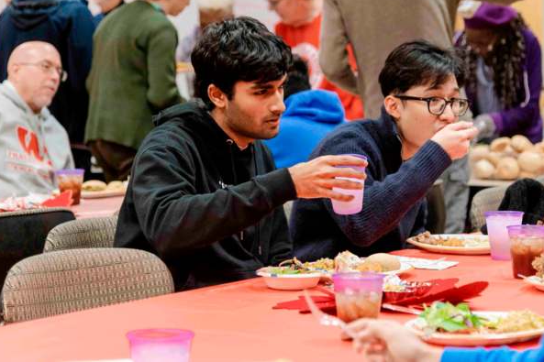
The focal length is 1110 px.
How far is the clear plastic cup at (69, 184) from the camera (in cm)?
405.9
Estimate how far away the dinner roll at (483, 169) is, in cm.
510.5
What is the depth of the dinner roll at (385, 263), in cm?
236.3
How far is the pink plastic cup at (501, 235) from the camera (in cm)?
264.6
